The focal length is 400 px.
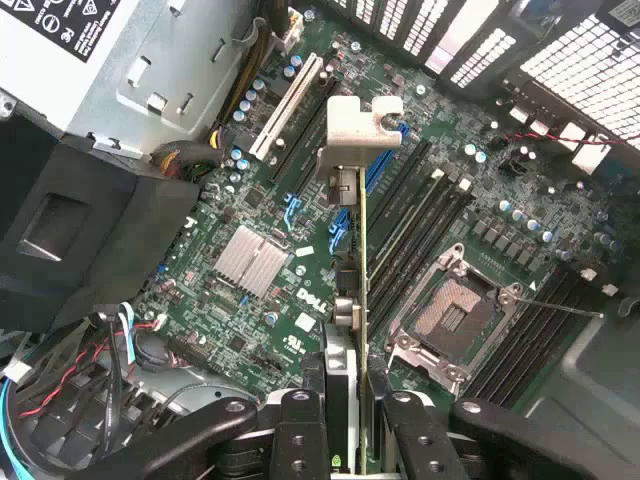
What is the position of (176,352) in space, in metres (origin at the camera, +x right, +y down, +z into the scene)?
(-0.115, 0.087, 0.317)

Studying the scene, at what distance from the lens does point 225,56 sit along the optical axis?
0.874 feet

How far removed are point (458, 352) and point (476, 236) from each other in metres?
0.095

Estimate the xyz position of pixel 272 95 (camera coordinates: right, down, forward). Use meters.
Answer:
(-0.036, -0.114, 0.301)

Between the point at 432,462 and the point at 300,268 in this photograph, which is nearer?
the point at 432,462

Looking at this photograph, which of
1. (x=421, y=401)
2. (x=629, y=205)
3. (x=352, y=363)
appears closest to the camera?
(x=421, y=401)

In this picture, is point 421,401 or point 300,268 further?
point 300,268

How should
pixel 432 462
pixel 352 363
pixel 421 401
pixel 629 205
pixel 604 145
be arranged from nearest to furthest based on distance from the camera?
pixel 432 462
pixel 421 401
pixel 352 363
pixel 604 145
pixel 629 205

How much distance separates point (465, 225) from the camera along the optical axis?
30.7cm

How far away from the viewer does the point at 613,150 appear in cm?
25.3

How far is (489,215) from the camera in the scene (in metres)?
0.307

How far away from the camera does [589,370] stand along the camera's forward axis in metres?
0.286

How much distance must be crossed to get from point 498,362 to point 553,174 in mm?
154

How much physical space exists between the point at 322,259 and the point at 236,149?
108 mm

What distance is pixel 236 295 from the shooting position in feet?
1.027

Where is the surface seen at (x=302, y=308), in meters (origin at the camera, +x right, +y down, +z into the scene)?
(-0.013, 0.051, 0.315)

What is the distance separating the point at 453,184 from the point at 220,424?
264 millimetres

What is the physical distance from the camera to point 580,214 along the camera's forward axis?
29.7 centimetres

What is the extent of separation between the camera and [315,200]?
0.306 metres

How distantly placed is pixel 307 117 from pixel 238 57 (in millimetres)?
65

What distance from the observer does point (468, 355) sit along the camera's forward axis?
0.318 meters

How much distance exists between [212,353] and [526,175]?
0.285 metres

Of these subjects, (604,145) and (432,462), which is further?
(604,145)
